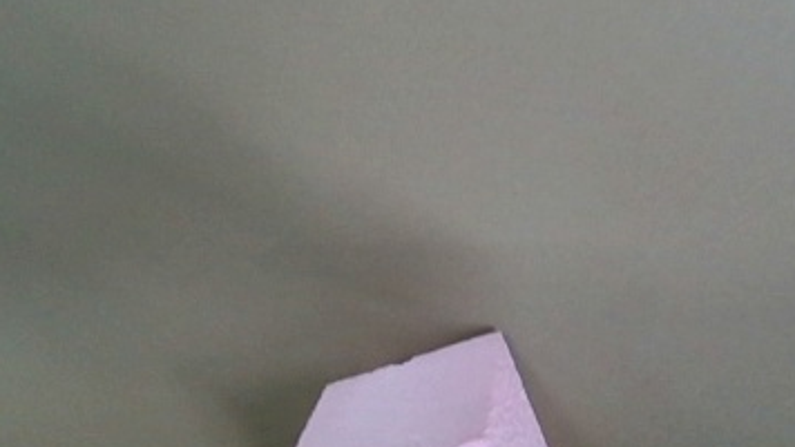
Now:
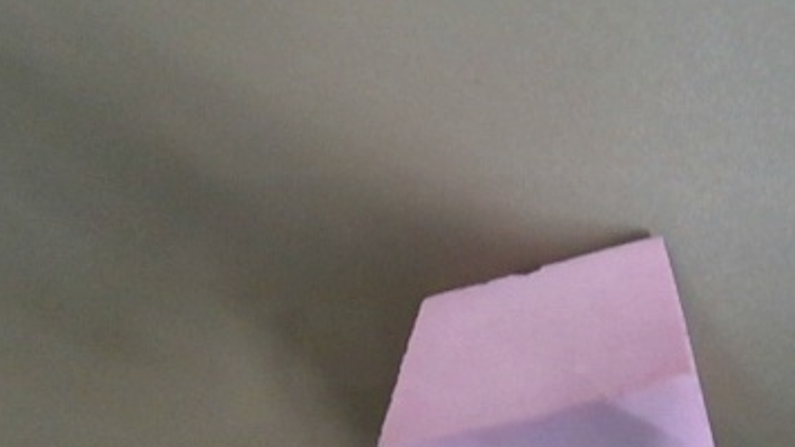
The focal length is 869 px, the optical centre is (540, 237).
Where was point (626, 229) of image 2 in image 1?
[477, 325]
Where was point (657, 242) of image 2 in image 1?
[497, 336]
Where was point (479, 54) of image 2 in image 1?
[353, 203]
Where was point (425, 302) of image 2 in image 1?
[327, 387]
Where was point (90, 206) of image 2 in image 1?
[71, 327]
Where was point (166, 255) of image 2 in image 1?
[130, 361]
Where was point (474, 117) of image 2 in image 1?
[354, 248]
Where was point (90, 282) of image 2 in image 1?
[73, 384]
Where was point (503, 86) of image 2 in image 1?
[373, 224]
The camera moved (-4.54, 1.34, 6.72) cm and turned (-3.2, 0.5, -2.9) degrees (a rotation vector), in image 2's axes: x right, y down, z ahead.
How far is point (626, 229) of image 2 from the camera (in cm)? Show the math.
Match in image 1: (477, 325)
Lens distortion: small
With the camera's turn undone = (477, 325) rotated by (3.2, -0.5, 2.9) degrees = (467, 273)
Shift in x = 467 - 626 = -159 px
Pixels from centre = 467 - 540 = -73 px
Depth = (focal length × move right - pixels from centre × move ahead) / shift = (869 × (-4.54) - (-73) × 6.72) / (-159) = (-3945.26 - (-490.56)) / (-159) = -3454.7 / (-159) = 21.7 cm
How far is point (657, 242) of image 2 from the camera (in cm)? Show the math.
Match in image 1: (497, 336)
Lens distortion: small
With the camera's turn undone = (497, 336) rotated by (3.2, -0.5, 2.9) degrees = (486, 285)
Shift in x = 486 - 657 = -171 px
Pixels from centre = 486 - 540 = -54 px
Depth = (focal length × move right - pixels from centre × move ahead) / shift = (869 × (-4.54) - (-54) × 6.72) / (-171) = (-3945.26 - (-362.88)) / (-171) = -3582.38 / (-171) = 20.9 cm
